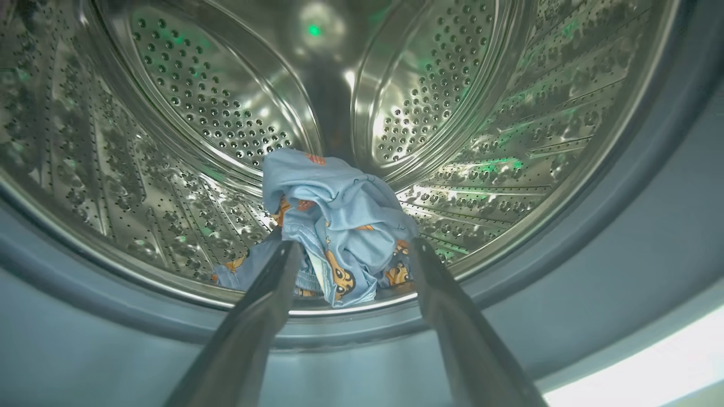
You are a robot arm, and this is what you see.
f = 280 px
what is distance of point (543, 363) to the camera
Maybe 12.8 centimetres.
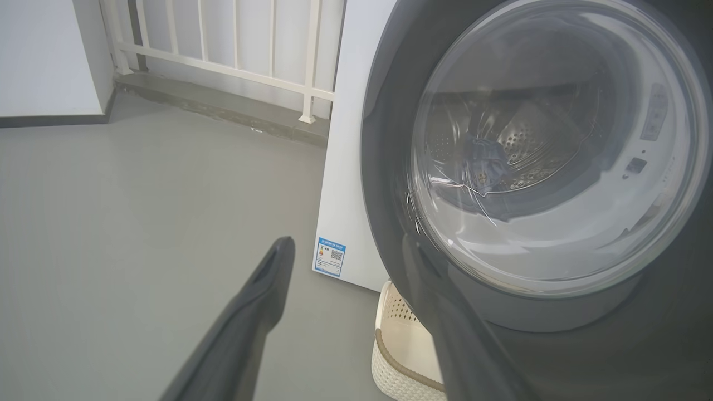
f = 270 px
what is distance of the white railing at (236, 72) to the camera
Maybe 122.4 centimetres.
